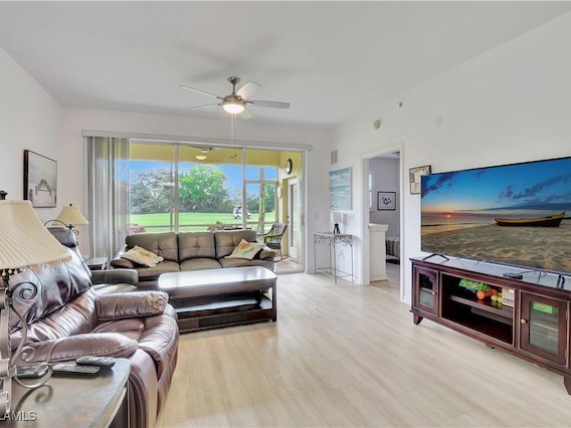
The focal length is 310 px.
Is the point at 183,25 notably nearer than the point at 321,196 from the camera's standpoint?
Yes

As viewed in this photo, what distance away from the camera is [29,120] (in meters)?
3.55

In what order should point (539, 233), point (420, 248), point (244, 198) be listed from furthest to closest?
point (244, 198)
point (420, 248)
point (539, 233)

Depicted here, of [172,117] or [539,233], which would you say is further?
[172,117]

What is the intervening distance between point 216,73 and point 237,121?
1942 millimetres

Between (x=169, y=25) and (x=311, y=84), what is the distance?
5.88 ft

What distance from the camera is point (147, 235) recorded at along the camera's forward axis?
4731mm

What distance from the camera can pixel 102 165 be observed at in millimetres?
4832

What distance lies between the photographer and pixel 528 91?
2.73 m

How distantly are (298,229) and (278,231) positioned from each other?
403 mm

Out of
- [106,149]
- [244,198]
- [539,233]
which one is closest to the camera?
[539,233]

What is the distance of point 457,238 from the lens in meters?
3.12

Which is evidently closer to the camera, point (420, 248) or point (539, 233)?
point (539, 233)

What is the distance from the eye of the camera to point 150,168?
5280mm

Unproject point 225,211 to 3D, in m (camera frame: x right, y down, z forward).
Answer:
(-1.11, -0.05, 5.85)

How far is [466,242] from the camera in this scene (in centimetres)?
303

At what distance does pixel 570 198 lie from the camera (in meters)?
2.25

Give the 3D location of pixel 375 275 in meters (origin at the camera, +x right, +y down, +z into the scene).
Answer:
(1.55, 1.07, 5.42)

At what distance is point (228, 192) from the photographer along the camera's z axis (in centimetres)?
588

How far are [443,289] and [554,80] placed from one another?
6.60ft

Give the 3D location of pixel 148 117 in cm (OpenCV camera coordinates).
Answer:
(-218, -154, 502)

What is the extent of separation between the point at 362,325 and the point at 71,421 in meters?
2.92

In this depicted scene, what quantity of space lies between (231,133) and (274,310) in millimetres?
3272
